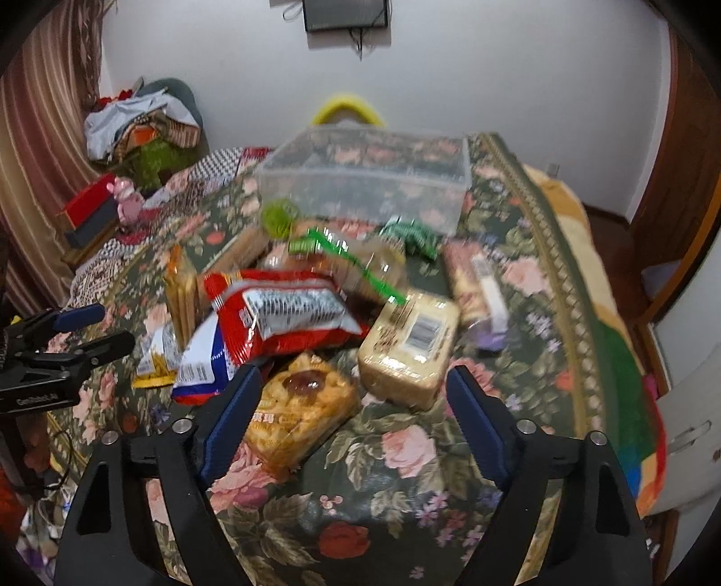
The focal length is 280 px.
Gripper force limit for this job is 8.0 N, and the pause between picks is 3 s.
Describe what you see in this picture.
Several wrapped food items and a clear plastic bin sit on a flowered cover in a room, with black gripper fingers in the foreground.
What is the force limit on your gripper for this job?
8.0 N
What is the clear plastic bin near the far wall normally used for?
It is normally used for storing or carrying things.
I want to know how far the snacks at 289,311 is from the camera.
7 inches
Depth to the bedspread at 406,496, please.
5 inches
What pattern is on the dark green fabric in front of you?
It has a floral pattern with pink and red flowers and leaves.
